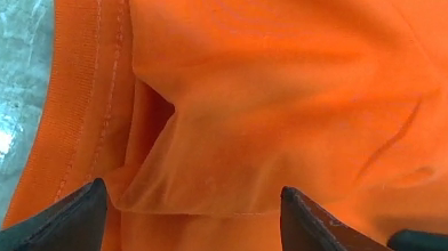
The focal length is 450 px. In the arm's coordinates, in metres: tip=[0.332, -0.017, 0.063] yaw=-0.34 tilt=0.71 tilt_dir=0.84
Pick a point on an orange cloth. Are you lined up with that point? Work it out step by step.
Orange cloth: at (304, 27)
Where the gripper would land if lowered straight down: (173, 171)
Error right in the image ≈ 0.061 m
Error up in the image ≈ 0.056 m
Image right, in the arm's axes = (cos(yaw), sin(yaw)) = (cos(-0.34), sin(-0.34)) = (0.943, -0.333)
Image up, in the arm's axes = (-sin(yaw), cos(yaw)) = (0.333, 0.943)
Move = error right · image right + error up · image up = 0.061 · (0.943, -0.333) + 0.056 · (0.333, 0.943) = (0.076, 0.032) m
Goal = tip + move = (0.332, -0.017) + (0.076, 0.032) = (0.408, 0.015) m
Distance to move = √(0.076² + 0.032²) = 0.082 m
Lined up (within 0.02 m)? 0.082 ≥ 0.02, so no
